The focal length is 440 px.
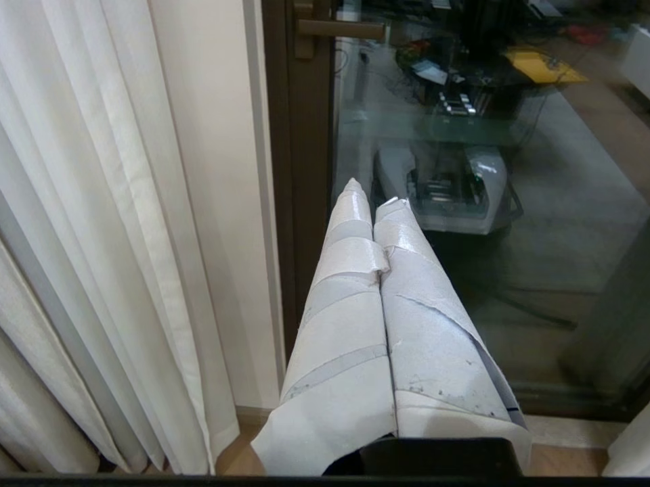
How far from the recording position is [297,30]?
589mm

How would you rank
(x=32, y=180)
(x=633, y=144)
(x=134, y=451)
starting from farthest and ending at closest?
(x=134, y=451)
(x=633, y=144)
(x=32, y=180)

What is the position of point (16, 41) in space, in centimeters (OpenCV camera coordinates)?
(-29.2, -19.2, 42.0)

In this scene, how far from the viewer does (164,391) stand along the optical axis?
81.0cm

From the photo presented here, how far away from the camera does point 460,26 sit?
623 mm

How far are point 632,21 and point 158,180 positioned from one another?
69.9cm

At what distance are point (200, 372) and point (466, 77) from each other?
0.688m

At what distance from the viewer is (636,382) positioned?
1134mm

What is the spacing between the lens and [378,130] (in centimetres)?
74.2

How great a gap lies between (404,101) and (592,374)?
96.4cm

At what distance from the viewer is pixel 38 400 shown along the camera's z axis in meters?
0.788

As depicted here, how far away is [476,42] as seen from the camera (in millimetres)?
637

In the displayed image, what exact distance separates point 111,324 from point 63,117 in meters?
0.319

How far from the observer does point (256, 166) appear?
2.249ft

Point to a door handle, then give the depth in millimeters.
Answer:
(339, 28), 574 millimeters

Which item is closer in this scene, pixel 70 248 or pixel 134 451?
pixel 70 248

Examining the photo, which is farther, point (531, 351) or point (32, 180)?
point (531, 351)

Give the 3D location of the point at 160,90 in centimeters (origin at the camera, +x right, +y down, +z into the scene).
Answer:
(-20.8, -19.4, 56.2)
